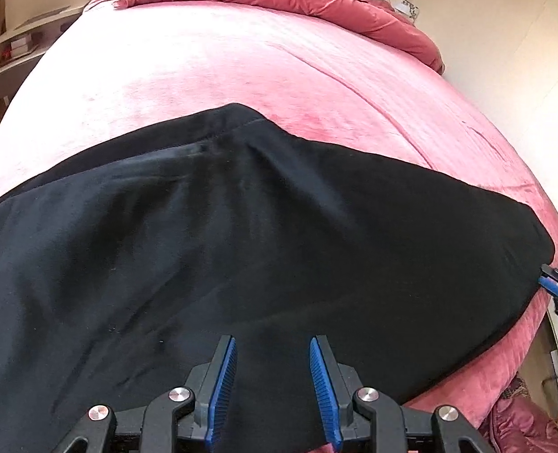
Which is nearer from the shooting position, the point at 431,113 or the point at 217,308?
the point at 217,308

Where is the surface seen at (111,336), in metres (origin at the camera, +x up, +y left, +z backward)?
(-0.060, 0.097, -0.128)

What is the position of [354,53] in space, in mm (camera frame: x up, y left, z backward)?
(495, -211, -647)

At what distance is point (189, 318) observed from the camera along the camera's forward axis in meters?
0.150

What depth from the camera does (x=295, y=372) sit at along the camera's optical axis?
0.470ft

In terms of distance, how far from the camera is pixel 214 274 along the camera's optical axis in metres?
0.169

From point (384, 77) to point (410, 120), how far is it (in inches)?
8.69

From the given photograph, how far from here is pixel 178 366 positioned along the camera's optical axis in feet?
0.425

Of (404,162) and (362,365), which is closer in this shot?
(362,365)

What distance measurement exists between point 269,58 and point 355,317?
17.68 inches

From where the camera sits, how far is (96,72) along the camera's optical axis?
295 millimetres

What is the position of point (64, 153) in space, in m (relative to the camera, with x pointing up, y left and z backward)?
(0.080, 0.202, -0.198)

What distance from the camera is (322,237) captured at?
0.684 ft

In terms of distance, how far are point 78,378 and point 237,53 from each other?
19.58 inches

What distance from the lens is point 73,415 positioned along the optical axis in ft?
0.305

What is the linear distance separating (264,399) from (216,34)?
61.8cm

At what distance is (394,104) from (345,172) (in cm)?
32.3

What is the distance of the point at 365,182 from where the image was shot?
0.862 ft

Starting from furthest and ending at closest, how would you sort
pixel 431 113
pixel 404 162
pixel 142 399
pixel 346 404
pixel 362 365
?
pixel 431 113 → pixel 404 162 → pixel 362 365 → pixel 142 399 → pixel 346 404

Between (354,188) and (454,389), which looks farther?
(354,188)

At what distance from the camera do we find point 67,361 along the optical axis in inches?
4.30

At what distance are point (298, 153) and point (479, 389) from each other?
0.943 feet

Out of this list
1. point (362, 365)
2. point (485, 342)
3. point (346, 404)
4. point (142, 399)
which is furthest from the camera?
point (485, 342)
